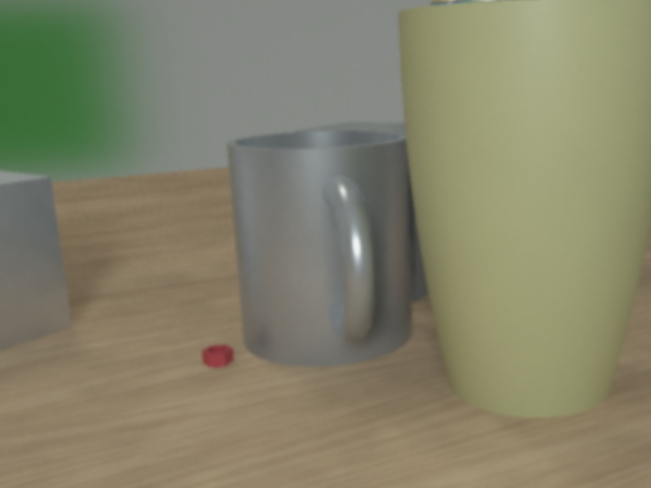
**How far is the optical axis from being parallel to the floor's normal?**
77°.

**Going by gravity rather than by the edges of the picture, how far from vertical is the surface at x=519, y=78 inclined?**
3°.

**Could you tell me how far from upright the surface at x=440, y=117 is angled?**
3°.

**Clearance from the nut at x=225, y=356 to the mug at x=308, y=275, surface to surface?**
8 mm.

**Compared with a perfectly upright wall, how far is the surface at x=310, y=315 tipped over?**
0°.

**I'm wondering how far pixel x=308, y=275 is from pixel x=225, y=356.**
43 mm.

